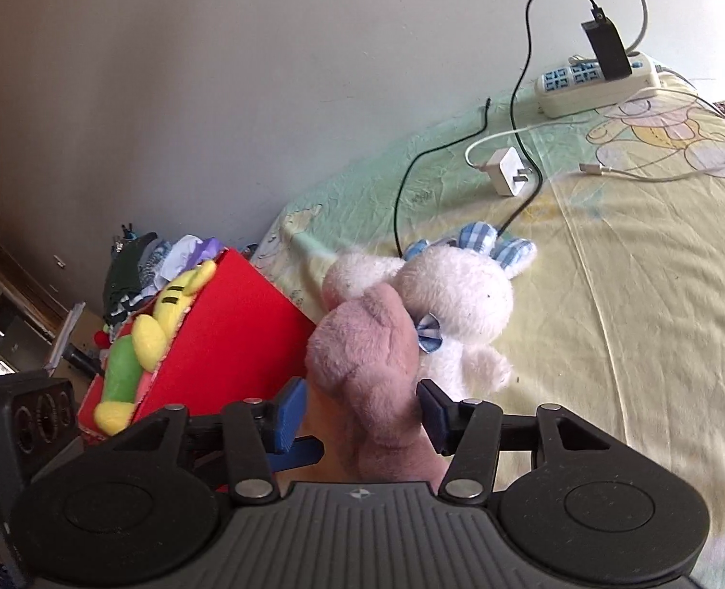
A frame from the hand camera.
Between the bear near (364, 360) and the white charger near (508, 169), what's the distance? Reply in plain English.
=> Straight-line distance, the bear near (364, 360) to the white charger near (508, 169): 0.250 m.
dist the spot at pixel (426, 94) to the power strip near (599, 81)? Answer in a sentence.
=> Between the spot at pixel (426, 94) and the power strip near (599, 81), the distance is 0.299 m.
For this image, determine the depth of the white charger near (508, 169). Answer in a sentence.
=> The camera depth at the white charger near (508, 169) is 0.302 m.
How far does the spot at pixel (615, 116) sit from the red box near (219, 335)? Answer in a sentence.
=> The red box near (219, 335) and the spot at pixel (615, 116) sit about 0.451 m from each other.
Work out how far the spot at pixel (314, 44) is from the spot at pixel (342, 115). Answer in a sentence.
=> Going straight from the spot at pixel (314, 44) to the spot at pixel (342, 115) covers 0.143 m.
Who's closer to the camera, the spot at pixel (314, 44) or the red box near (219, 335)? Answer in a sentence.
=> Out of the spot at pixel (314, 44) and the red box near (219, 335), closest to the camera is the red box near (219, 335).
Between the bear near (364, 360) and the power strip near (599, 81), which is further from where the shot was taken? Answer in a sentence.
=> Measured from the camera, the farther of the power strip near (599, 81) and the bear near (364, 360) is the power strip.
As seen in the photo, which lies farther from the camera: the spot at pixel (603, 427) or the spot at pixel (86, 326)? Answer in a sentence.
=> Between the spot at pixel (603, 427) and the spot at pixel (86, 326), the greater distance from the camera belongs to the spot at pixel (86, 326).
